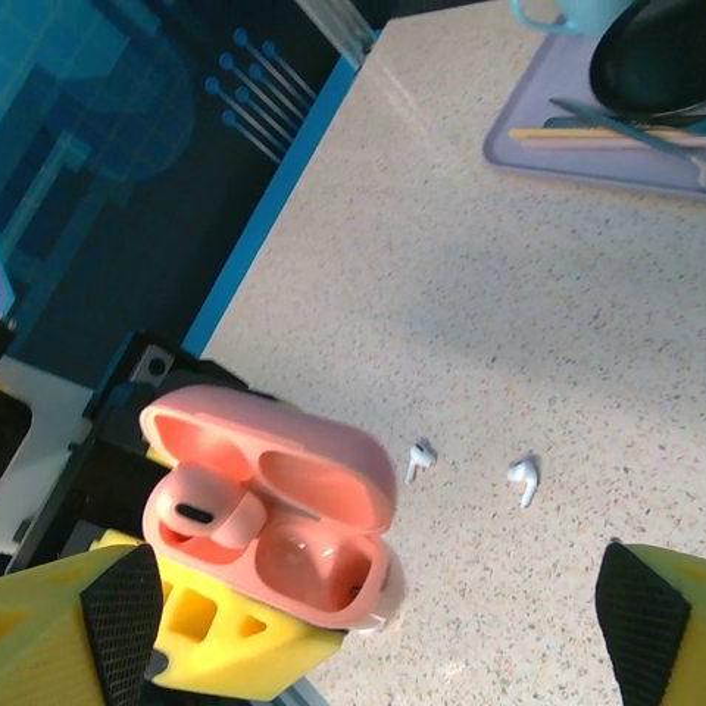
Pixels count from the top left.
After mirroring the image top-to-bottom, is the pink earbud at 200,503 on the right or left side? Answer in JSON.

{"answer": "left"}

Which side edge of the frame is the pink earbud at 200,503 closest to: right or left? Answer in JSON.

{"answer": "left"}

